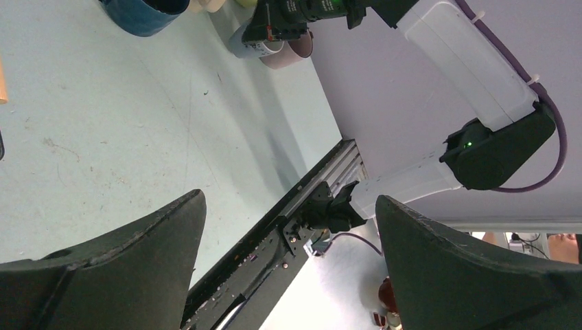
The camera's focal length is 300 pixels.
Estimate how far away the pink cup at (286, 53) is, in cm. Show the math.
True span ~ 10.9 cm
Endpoints: (265, 63), (312, 42)
Apparent span = sqrt((312 - 265)**2 + (63 - 42)**2) = 51 px
Distance from the camera = focal length * true span / apparent span = 300 * 10.9 / 51 = 64.1 cm
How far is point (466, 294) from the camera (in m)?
0.071
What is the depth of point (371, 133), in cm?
84.6
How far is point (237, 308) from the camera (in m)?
0.499
